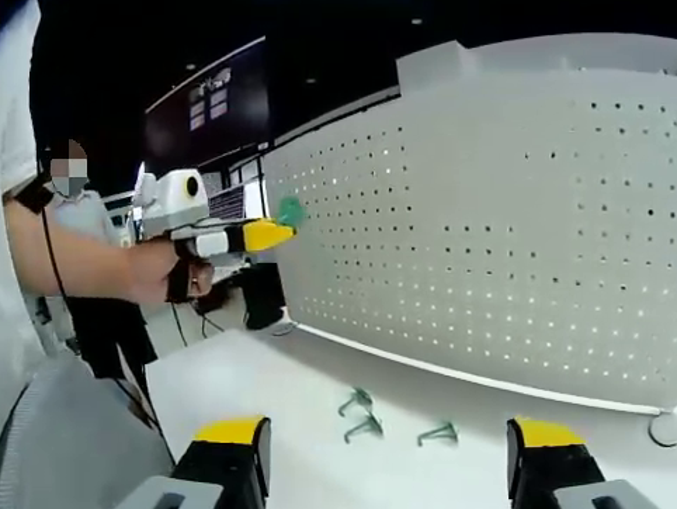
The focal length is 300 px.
Say whether the surface at (325, 291) is located less than 36 cm from the camera that shot this. Write 1 for yes and 0 for no.
0
For this image, is the surface at (461, 482) less than 15 cm away from the camera? Write 1 for yes and 0 for no.
0
The surface at (382, 453) — depth (centimeters)? A rough figure will do.
25 cm
How much larger is the depth of the surface at (184, 73) than that of the surface at (250, 378) (centimeters)? A rough figure will do.
180 cm
For this image, determine the depth of the surface at (611, 248). [centimeters] A rough figure will do.
19 cm
Camera distance of the surface at (353, 480) (centimeters)? A rough figure will do.
22 cm
Determine the distance from the surface at (461, 482) to the surface at (353, 480). [centimeters] A rough figure will do.
10 cm
